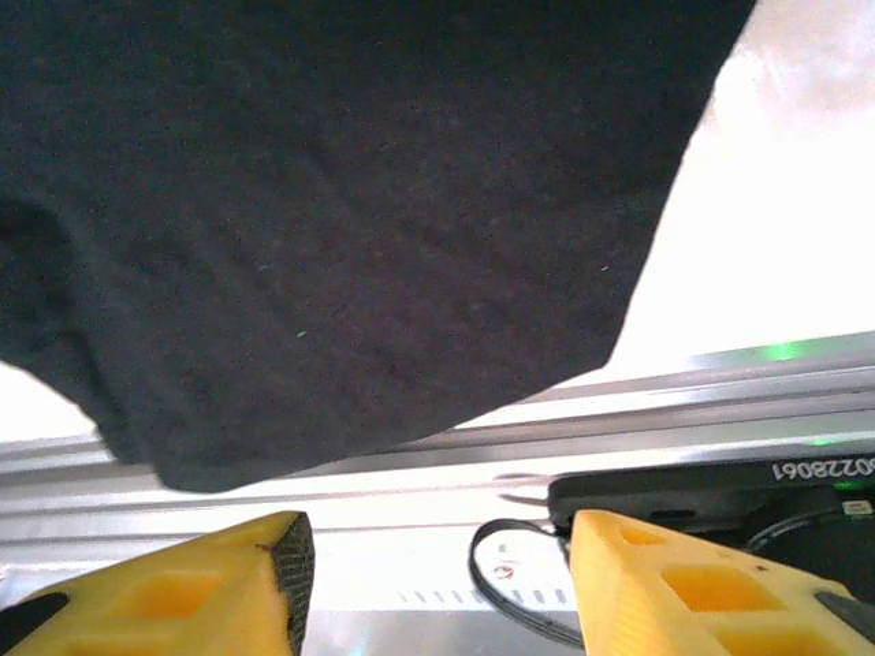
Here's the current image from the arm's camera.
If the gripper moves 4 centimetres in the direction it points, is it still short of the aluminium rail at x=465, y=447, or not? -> yes
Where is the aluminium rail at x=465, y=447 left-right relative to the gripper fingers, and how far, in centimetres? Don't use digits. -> one centimetre right
